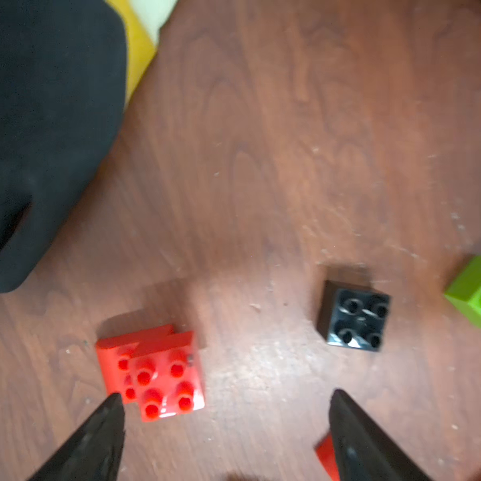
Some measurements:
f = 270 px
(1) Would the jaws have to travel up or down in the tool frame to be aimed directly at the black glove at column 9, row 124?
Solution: Up
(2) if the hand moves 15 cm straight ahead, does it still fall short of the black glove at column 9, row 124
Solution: No
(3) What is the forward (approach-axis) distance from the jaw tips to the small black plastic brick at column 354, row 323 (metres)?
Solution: 0.056 m
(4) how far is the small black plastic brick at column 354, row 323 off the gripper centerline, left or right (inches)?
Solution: Right by 2.8 in
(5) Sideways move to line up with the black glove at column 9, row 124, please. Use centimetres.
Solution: Left by 11.7 cm
